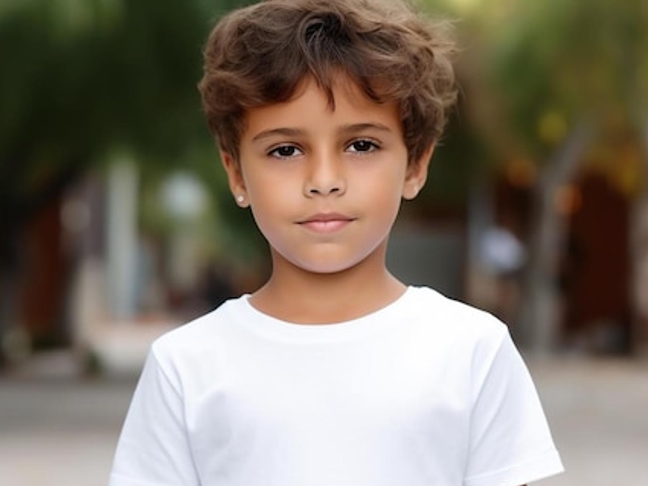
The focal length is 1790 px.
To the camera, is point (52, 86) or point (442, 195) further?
point (442, 195)

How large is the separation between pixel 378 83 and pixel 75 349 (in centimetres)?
1923

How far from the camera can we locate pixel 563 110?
1996 cm

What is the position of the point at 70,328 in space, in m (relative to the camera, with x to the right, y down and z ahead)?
(-3.08, 1.04, 21.73)

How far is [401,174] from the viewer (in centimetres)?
227

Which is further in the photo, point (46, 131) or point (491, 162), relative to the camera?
point (491, 162)

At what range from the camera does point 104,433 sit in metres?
13.2

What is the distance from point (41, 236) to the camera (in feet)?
107

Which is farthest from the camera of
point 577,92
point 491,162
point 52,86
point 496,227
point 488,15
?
point 496,227

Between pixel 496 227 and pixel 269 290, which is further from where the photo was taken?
pixel 496 227

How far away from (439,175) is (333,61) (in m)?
24.4

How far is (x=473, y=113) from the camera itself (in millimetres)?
23219

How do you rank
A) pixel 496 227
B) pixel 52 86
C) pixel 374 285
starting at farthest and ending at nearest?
pixel 496 227, pixel 52 86, pixel 374 285

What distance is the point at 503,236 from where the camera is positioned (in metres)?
30.1

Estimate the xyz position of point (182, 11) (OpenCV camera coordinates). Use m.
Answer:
(-1.00, -1.63, 12.58)

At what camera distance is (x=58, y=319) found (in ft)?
71.7

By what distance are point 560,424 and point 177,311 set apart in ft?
107

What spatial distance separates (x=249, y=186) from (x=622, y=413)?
1340cm

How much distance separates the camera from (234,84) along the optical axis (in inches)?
88.3

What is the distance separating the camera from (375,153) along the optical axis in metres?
2.24

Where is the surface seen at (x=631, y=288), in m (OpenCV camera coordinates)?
(4.21, 0.63, 24.49)

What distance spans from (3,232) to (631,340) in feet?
31.8

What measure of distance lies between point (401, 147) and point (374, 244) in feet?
0.45
